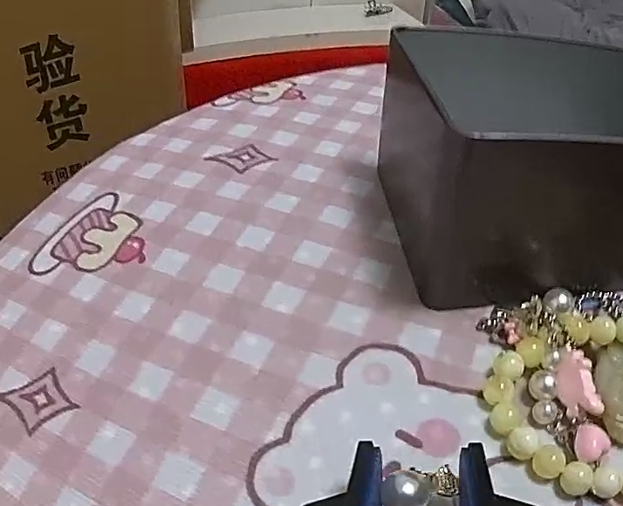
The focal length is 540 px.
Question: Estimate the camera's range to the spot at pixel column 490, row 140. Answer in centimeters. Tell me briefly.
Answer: About 13.6cm from the camera.

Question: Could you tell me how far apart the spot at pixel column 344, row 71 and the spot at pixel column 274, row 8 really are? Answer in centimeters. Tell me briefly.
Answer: Roughly 138.5cm.

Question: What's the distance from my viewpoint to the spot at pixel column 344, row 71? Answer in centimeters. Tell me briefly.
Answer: 33.1cm from the camera.

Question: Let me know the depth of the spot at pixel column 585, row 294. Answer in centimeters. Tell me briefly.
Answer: I'd say 18.0cm.

